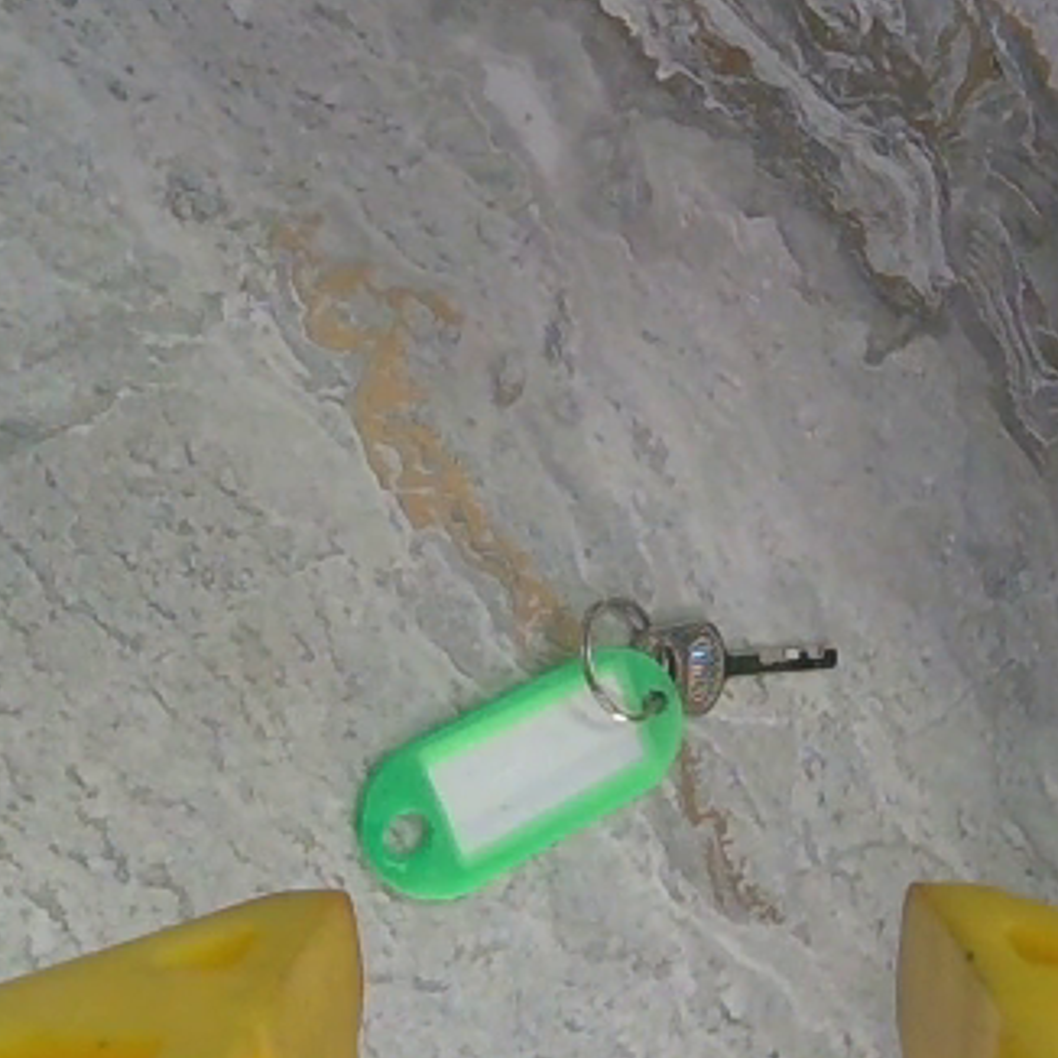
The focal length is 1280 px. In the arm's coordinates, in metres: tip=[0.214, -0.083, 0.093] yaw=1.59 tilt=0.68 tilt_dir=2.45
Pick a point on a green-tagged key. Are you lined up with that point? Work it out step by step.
Green-tagged key: pixel (520, 780)
Spot straight below the gripper: (330, 779)
Error right in the picture ≈ 0.026 m
Error up in the picture ≈ -0.001 m
Picture right, in the arm's axes = (cos(yaw), sin(yaw)) = (cos(1.59), sin(1.59)) = (-0.019, 1.000)
Picture up, in the arm's axes = (-sin(yaw), cos(yaw)) = (-1.000, -0.019)
Move = error right × picture right + error up × picture up = 0.026 × (-0.019, 1.000) + (-0.001) × (-1.000, -0.019) = (0.001, 0.026) m
Target = tip + move = (0.214, -0.083) + (0.001, 0.026) = (0.215, -0.057) m
Distance to move = √(0.001² + 0.026²) = 0.026 m
Lined up (within 0.02 m)? 0.026 ≥ 0.02, so no
